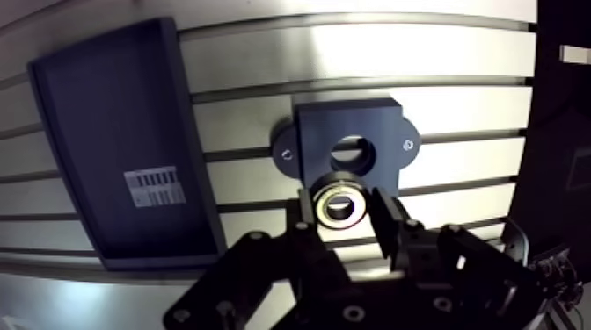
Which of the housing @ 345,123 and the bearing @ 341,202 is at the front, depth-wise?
The bearing is nearer the lens.
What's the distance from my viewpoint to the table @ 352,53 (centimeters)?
The table @ 352,53 sits about 23.3 centimeters away.
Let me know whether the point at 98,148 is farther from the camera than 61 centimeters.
no
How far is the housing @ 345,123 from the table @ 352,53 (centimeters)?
It comes to 5.3 centimeters.
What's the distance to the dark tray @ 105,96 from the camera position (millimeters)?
Looks like 239 millimeters.
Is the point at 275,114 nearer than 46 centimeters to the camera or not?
yes
